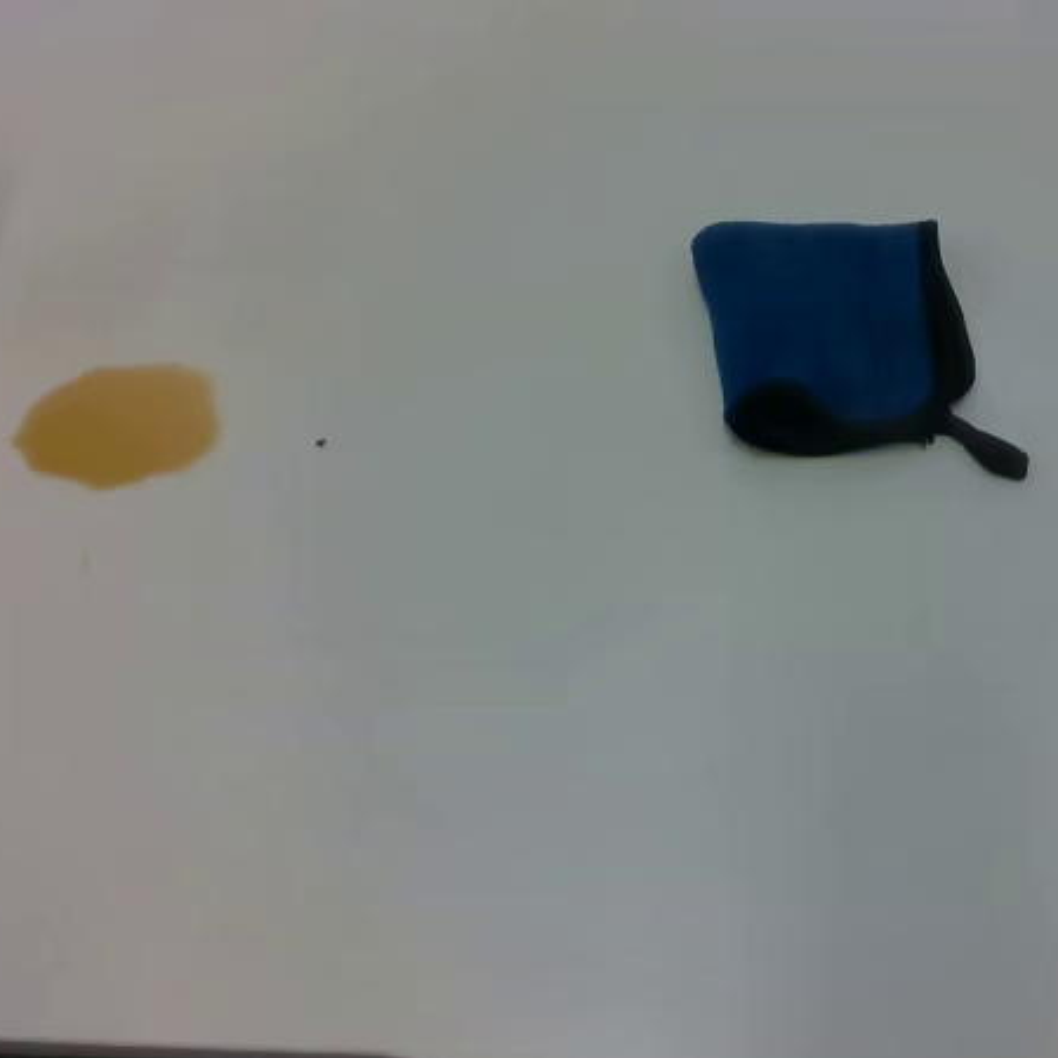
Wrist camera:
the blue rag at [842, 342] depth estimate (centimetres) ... 60.2
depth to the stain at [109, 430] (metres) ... 0.597
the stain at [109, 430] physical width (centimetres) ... 8.1
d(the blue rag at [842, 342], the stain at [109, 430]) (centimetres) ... 30.6
